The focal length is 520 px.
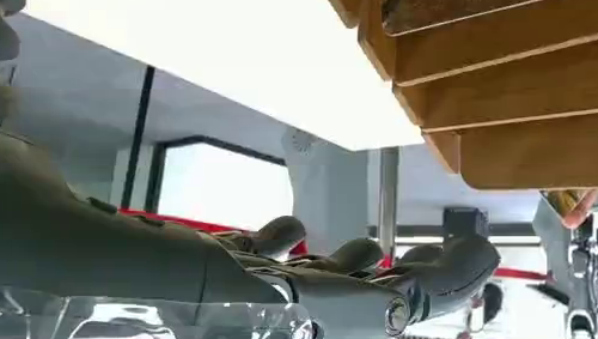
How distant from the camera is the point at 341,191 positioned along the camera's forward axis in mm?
1502

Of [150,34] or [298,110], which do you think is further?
[298,110]

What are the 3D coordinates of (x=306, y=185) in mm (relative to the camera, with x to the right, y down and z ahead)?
(27, 44, 1548)

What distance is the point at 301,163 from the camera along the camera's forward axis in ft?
5.188

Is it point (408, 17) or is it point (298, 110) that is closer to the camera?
point (408, 17)

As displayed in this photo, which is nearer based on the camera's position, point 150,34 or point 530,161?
point 530,161

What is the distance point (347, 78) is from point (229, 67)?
0.107 metres

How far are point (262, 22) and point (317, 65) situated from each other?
84 mm

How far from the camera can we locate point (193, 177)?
2.936 m

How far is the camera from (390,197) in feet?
6.652

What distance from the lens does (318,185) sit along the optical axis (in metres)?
1.507

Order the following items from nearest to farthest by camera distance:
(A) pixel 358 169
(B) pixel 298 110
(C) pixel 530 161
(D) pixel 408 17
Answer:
(D) pixel 408 17
(C) pixel 530 161
(B) pixel 298 110
(A) pixel 358 169

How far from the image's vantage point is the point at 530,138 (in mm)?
193

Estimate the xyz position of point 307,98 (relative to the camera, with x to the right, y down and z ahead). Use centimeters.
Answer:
(1.0, -7.3, 53.4)

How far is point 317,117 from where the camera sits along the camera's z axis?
1.967ft

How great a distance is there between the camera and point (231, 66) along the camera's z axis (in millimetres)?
469

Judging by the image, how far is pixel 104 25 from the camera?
1.344 ft

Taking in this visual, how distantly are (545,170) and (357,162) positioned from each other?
1.377 m

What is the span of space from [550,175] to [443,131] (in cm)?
4.4

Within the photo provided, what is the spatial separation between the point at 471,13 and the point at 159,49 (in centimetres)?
36.4

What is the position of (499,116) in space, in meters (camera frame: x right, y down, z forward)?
(0.071, -0.019, 0.176)

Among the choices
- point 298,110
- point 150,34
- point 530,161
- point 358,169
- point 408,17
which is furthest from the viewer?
point 358,169
